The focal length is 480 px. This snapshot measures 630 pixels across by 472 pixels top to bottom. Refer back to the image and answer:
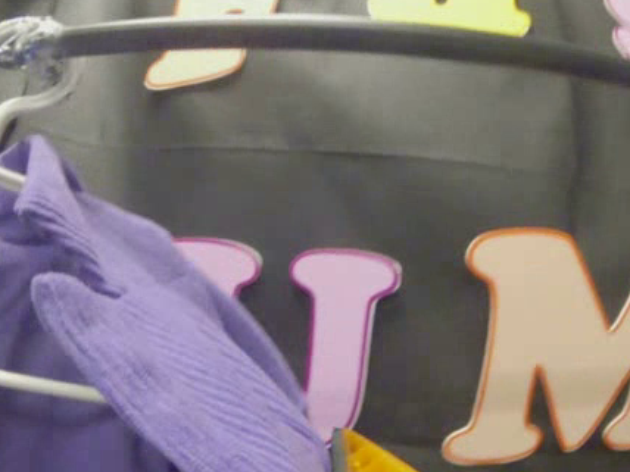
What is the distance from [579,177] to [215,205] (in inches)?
17.21

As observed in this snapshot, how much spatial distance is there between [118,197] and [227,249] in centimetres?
18.4

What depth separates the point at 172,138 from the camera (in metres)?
0.599

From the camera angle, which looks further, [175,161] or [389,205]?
[175,161]

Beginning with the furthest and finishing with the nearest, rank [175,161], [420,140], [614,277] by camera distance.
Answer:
1. [175,161]
2. [420,140]
3. [614,277]

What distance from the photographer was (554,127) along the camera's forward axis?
1.654 ft

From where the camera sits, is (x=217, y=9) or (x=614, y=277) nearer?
(x=614, y=277)

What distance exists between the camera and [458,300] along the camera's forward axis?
1.550ft

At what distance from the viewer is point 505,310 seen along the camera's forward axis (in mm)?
445

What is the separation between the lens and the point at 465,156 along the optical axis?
0.510 meters

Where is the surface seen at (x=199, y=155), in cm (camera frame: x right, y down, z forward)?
(-14.9, -11.8, 58.3)

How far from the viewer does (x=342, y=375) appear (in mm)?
480

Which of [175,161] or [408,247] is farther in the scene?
[175,161]

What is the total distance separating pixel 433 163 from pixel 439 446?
355mm

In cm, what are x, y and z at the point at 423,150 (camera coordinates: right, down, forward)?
(12.5, -11.2, 52.2)

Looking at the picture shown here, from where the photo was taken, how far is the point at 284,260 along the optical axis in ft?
1.728

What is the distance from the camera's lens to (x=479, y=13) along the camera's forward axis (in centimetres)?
57.2

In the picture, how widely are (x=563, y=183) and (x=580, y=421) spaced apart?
0.304 meters

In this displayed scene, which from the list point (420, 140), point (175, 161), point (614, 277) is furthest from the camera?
point (175, 161)

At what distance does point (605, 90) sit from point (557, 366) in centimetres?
41.0

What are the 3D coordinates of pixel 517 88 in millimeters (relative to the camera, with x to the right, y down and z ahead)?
(256, -211, 527)

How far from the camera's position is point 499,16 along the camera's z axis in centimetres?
56.6

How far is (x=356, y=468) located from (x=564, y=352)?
40.8 cm
